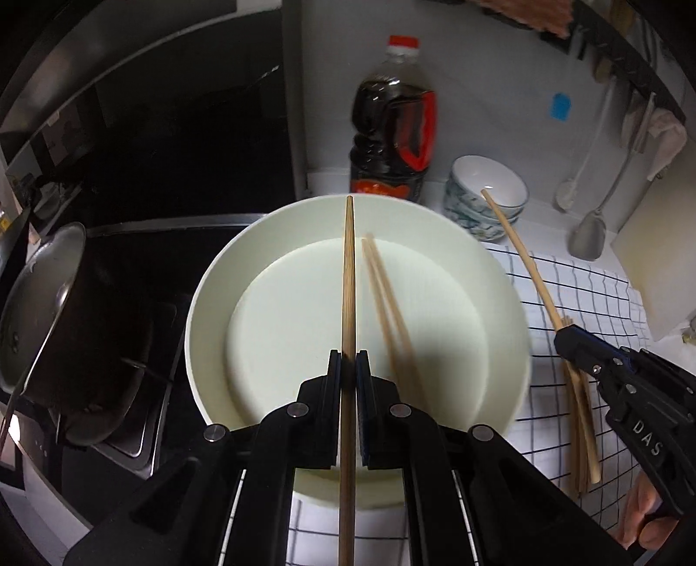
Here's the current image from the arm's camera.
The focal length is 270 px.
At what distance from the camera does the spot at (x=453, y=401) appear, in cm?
21.2 cm.

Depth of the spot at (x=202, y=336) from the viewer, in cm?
19.7 cm.

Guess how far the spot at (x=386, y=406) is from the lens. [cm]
8.1 cm.

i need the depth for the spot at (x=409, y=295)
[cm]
27.5 cm.

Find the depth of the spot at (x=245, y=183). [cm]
31.9 cm.

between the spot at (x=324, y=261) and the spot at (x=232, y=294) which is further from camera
The spot at (x=324, y=261).

